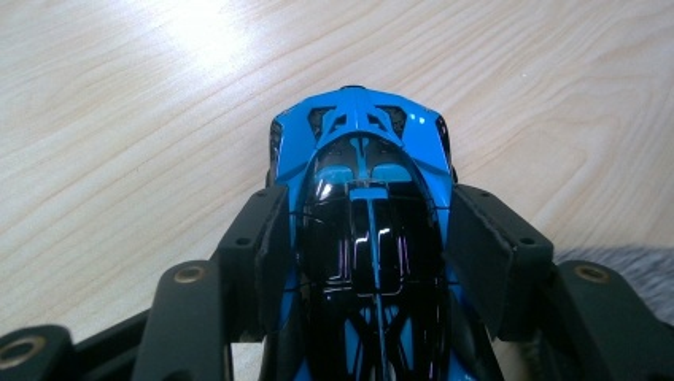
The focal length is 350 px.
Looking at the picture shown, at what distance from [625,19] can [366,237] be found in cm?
22.4

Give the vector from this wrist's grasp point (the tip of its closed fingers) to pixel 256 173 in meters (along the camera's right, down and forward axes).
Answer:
(-0.044, -0.015, 0.034)

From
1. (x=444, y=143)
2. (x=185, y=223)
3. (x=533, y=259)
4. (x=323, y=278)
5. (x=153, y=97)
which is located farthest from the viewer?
(x=153, y=97)

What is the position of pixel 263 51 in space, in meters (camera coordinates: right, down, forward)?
(-0.039, -0.073, 0.179)

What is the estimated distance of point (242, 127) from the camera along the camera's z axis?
157 millimetres

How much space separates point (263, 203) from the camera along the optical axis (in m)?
0.085

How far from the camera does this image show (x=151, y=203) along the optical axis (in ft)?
0.458

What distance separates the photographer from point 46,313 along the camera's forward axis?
12.0 centimetres

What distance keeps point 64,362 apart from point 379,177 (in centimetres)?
7.8

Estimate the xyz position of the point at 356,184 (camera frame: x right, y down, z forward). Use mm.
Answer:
(5, -2, 96)

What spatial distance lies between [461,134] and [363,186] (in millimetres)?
85

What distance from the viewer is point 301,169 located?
10.6cm

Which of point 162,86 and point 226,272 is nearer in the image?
point 226,272

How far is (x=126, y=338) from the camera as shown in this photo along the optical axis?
61 millimetres

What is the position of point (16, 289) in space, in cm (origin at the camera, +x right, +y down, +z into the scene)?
(-11.5, 3.6, 12.3)

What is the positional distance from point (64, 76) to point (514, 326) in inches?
8.40

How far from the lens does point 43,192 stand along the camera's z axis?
0.140m

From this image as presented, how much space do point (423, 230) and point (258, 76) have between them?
0.400ft

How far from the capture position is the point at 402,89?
0.558ft

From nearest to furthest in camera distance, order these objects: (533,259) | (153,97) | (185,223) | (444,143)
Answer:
(533,259), (444,143), (185,223), (153,97)

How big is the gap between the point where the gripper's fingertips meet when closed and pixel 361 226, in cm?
2.6

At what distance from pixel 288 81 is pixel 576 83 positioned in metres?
0.146

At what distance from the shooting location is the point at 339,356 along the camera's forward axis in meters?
0.078

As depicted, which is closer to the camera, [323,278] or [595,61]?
[323,278]

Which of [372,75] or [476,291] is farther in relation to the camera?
[372,75]

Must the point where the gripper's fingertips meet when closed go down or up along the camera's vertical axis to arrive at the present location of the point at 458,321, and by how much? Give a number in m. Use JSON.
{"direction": "down", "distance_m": 0.025}

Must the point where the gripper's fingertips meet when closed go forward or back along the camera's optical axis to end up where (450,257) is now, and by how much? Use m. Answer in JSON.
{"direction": "back", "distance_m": 0.023}
